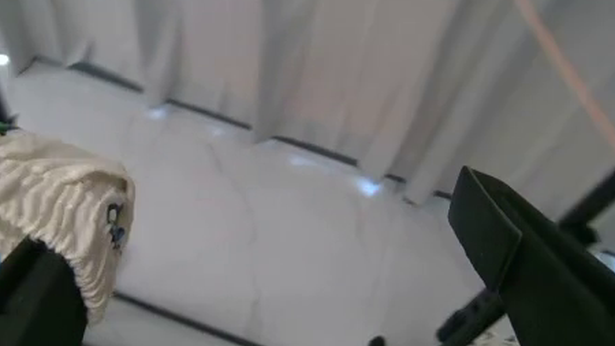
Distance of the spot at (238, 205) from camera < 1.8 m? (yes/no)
yes
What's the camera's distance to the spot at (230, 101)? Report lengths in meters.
1.49 m
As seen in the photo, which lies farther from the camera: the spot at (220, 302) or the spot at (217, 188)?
the spot at (217, 188)
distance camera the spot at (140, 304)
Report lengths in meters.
1.03 m
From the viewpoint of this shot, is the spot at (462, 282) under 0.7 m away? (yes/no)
no
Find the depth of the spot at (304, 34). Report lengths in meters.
1.29 m
